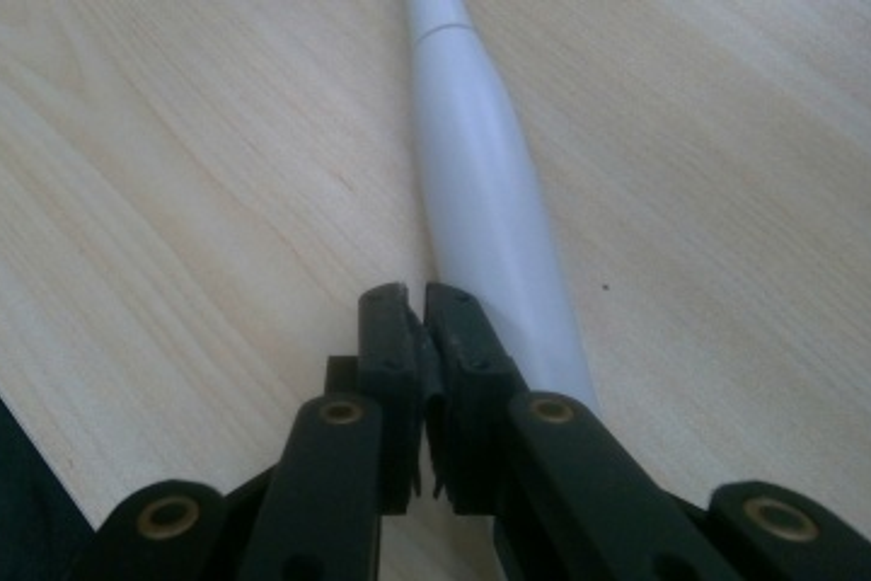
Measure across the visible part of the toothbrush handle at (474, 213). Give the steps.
True span ~ 2.6 cm
Edges: (428, 226), (540, 197)
Span in pixels = sqrt((540 - 428)**2 + (226 - 197)**2) = 116 px
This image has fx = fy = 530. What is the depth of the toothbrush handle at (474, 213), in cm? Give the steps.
Depth = focal length * true span / span in pixels = 530 * 2.6 / 116 = 11.9 cm
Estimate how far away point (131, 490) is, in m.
0.122
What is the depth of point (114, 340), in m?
0.129
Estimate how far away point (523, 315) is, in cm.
9.6
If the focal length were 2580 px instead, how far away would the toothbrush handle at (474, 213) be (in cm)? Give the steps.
Depth = focal length * true span / span in pixels = 2580 * 2.6 / 116 = 57.8 cm
